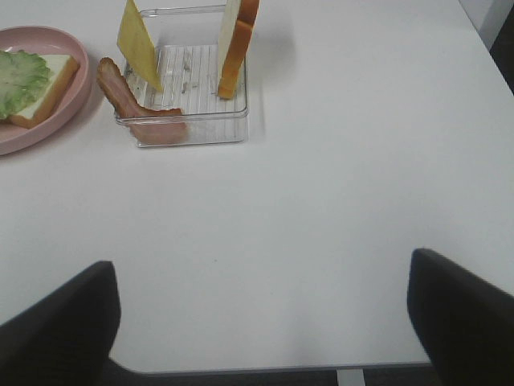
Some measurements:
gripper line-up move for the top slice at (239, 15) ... Left: 1.0 centimetres, then up: 8.0 centimetres
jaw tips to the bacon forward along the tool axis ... 30.0 centimetres
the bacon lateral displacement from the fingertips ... Left: 13.3 centimetres
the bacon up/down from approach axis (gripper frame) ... Up: 1.7 centimetres
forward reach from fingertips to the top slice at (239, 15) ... 32.2 centimetres
